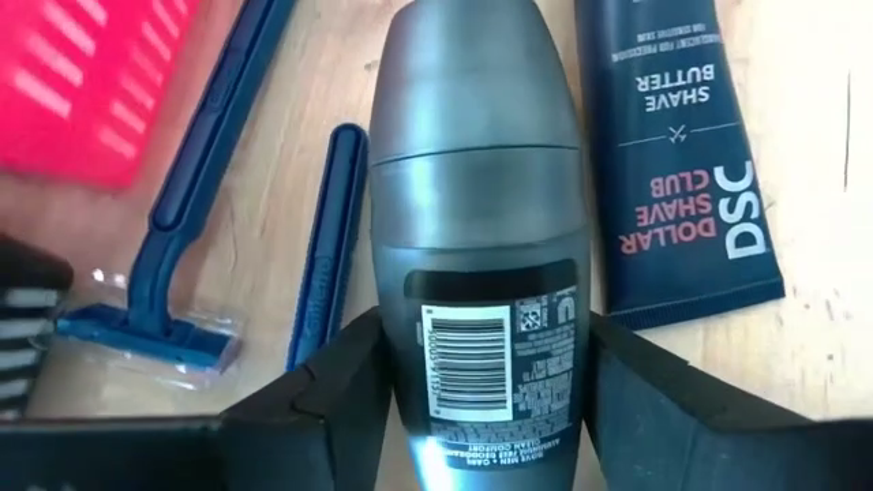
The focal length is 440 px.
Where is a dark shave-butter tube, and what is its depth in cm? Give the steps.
Pixel: (677, 150)
Edges: (593, 166), (751, 150)
Size in pixels = √((751 − 593)² + (166 − 150)²) = 159 px
Real size ≈ 3.6 cm
Depth = focal length × real size / size in pixels = 440 × 3.6 / 159 = 10.0 cm
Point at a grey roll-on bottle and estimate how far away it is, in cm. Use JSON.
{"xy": [480, 217], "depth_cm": 7.2}
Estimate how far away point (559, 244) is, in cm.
7.5
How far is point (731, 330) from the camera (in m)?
0.106
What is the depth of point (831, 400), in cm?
10.4
